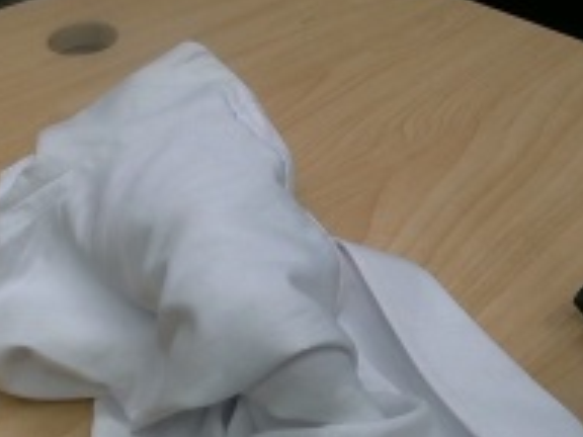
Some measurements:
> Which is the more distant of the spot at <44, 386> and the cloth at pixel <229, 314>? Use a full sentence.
Given the spot at <44, 386> and the cloth at pixel <229, 314>, the farther one from the lens is the spot at <44, 386>.
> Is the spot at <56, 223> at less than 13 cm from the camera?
Nope.
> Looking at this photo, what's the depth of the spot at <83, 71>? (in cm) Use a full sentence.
The spot at <83, 71> sits 42.5 cm from the camera.
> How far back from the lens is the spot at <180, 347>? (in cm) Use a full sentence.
The camera sees the spot at <180, 347> at a depth of 17.9 cm.
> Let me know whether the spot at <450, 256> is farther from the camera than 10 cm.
Yep.
